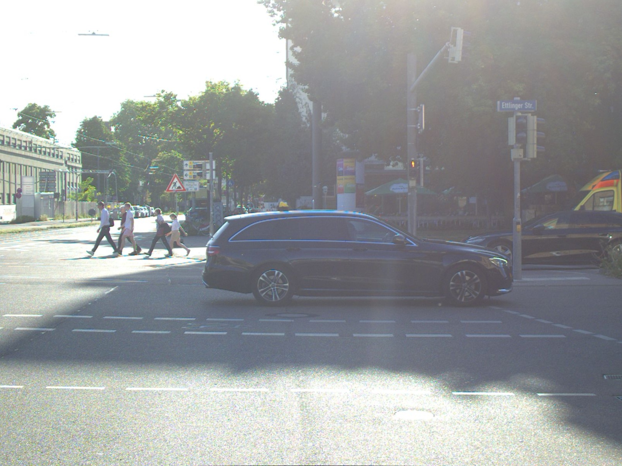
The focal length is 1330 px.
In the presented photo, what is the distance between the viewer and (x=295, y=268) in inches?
803

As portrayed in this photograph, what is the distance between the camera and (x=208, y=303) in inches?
809

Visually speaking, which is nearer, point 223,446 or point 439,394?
point 223,446

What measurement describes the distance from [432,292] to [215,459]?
12.4m

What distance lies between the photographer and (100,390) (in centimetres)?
1133

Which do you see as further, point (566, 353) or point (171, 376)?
point (566, 353)

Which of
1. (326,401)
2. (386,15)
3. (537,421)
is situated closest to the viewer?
(537,421)

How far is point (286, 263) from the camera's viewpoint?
20.5 m

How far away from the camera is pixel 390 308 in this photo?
795 inches

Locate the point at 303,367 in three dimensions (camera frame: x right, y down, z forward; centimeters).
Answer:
(-7, 132, 1324)

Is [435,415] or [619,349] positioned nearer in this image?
[435,415]

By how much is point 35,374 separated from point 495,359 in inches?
192

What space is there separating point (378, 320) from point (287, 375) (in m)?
6.07

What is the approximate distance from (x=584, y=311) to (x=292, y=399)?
967cm

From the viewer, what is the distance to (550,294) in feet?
74.5

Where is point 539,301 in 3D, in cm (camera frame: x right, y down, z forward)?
(365, 109, 2130)

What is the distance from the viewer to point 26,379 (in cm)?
1195

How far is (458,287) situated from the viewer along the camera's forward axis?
20437 mm

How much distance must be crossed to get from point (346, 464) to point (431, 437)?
1280 millimetres

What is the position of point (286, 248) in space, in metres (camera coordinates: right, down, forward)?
(-0.37, 0.24, 20.38)

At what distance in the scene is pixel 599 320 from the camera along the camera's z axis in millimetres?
18587

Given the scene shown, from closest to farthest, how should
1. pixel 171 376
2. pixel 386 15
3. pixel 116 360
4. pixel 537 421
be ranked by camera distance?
1. pixel 537 421
2. pixel 171 376
3. pixel 116 360
4. pixel 386 15

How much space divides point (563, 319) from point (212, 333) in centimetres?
525
